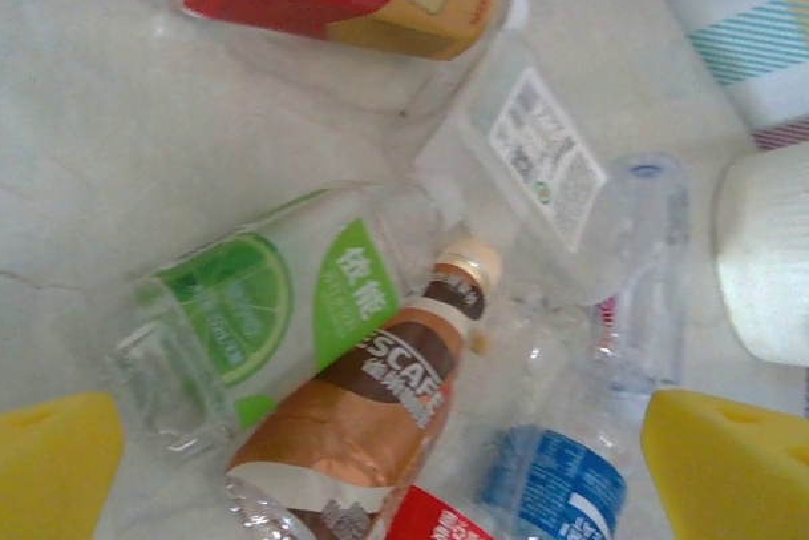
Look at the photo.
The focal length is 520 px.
To line up with the brown bottle near 326,472, the gripper must shift left.
The approach depth from the fingertips to the brown bottle near 326,472 is about 1.8 inches.
In the camera picture, the jaws need to travel toward the brown bottle near 326,472 by going down.
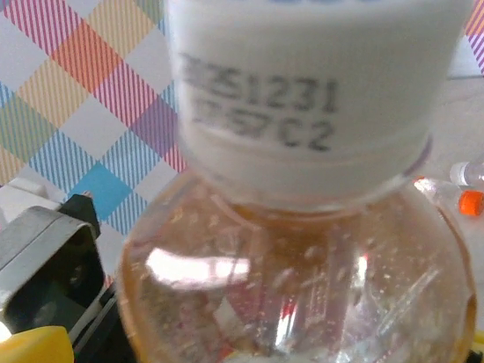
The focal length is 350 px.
To line up with the orange cap near 473,199, the gripper must shift right.
The approach depth from the fingertips to the orange cap near 473,199 is about 12.2 inches.
